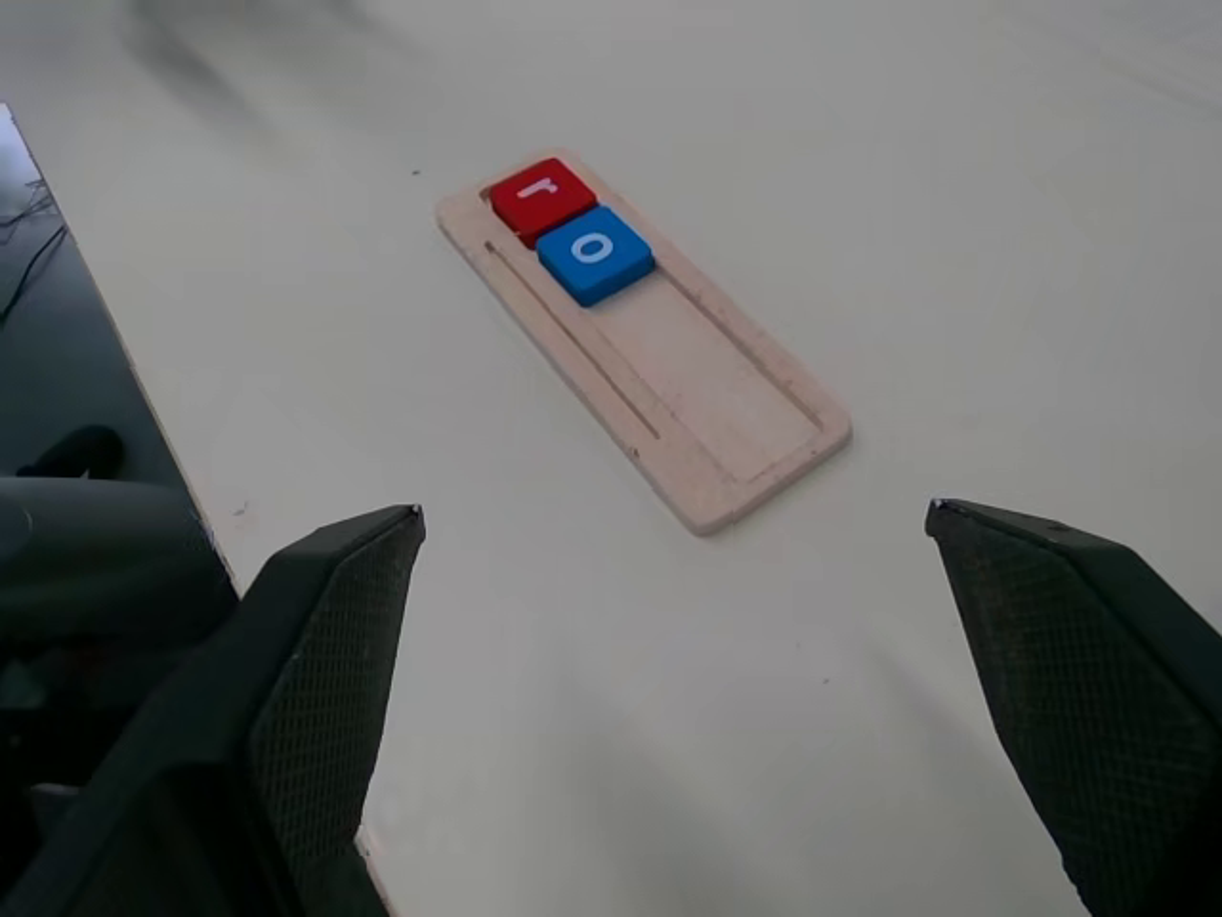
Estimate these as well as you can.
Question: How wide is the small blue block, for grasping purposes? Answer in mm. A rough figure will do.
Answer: 32

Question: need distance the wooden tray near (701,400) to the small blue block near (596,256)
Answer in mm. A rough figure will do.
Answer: 64

